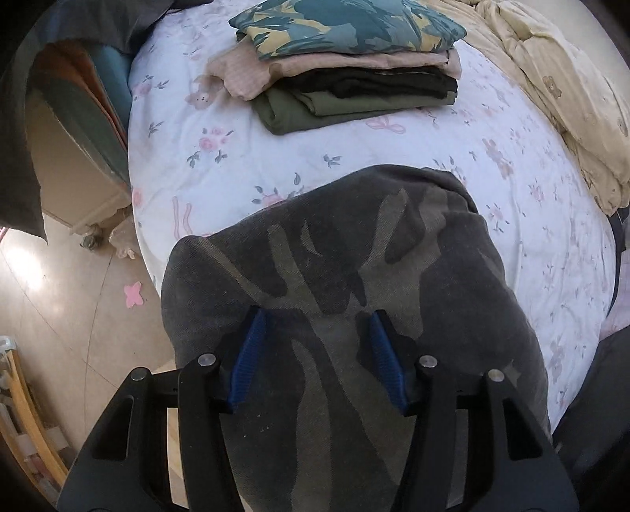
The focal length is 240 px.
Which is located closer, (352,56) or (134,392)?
(134,392)

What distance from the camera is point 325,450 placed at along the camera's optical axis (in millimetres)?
90

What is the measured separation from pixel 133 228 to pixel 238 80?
519mm

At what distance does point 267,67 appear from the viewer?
0.187m

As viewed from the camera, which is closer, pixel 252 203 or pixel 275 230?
pixel 275 230

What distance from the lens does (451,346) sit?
113 mm

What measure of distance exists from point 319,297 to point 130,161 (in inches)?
8.97

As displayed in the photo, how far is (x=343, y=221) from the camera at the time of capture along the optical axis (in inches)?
5.55

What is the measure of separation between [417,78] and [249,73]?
0.690 feet

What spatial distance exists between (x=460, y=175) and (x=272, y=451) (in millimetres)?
319

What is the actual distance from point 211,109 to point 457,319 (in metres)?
0.282

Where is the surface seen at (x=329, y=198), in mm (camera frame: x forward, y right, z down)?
(146, 8, -34)

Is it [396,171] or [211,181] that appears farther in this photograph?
[211,181]

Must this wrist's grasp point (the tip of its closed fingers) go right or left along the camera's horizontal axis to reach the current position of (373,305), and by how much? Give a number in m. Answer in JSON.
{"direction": "right", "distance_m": 0.031}

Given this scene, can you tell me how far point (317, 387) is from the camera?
0.350ft

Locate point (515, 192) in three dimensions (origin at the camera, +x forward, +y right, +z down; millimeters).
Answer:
(264, 298, -91)

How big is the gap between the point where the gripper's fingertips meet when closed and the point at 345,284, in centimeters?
2.4

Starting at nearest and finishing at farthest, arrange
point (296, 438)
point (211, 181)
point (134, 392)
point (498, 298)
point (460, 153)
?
point (134, 392), point (296, 438), point (498, 298), point (211, 181), point (460, 153)

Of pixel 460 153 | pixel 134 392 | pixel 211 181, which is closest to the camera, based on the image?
pixel 134 392

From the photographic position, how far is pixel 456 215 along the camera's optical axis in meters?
0.143

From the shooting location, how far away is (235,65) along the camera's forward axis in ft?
0.610

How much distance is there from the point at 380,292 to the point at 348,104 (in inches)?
8.20

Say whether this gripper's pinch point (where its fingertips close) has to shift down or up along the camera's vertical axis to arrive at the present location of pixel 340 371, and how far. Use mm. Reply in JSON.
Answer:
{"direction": "down", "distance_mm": 25}

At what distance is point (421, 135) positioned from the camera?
25.3 cm

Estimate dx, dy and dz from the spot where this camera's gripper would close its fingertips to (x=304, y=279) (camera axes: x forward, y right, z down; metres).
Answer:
(0.002, -0.006, -0.020)

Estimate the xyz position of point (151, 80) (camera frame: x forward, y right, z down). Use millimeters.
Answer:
(178, -192, -200)

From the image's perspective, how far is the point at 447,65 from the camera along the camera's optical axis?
0.742ft
